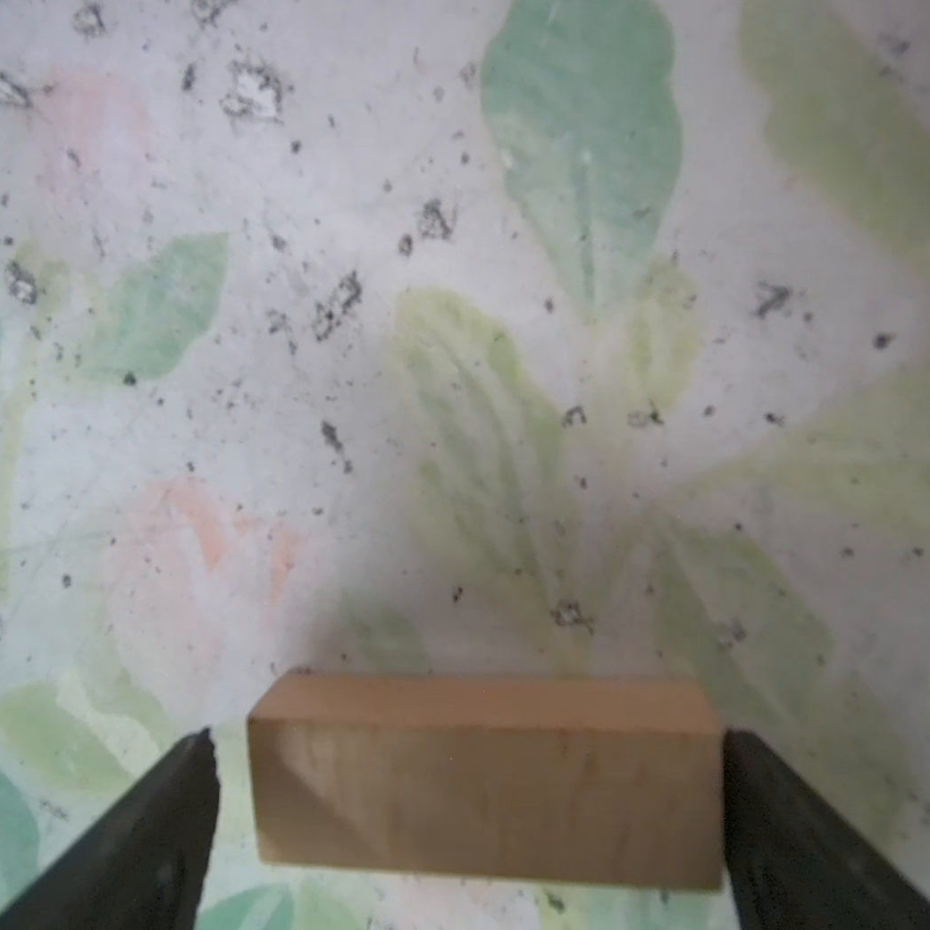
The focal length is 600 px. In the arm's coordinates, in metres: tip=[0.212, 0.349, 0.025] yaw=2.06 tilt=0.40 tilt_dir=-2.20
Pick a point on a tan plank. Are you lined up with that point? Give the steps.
Tan plank: pixel (480, 785)
Going straight down, the gripper lands at: (459, 768)
Error right in the image ≈ 0.004 m
Error up in the image ≈ -0.002 m
Image right, in the arm's axes = (cos(yaw), sin(yaw)) = (cos(2.06), sin(2.06)) = (-0.470, 0.883)
Image up, in the arm's axes = (-sin(yaw), cos(yaw)) = (-0.883, -0.470)
Move = error right × image right + error up × image up = 0.004 × (-0.470, 0.883) + (-0.002) × (-0.883, -0.470) = (0.000, 0.004) m
New position = tip + move = (0.212, 0.349) + (0.000, 0.004) = (0.212, 0.353) m
Length of the move = √(0.000² + 0.004²) = 0.004 m
Lined up (within 0.02 m)? 0.004 < 0.02, so yes
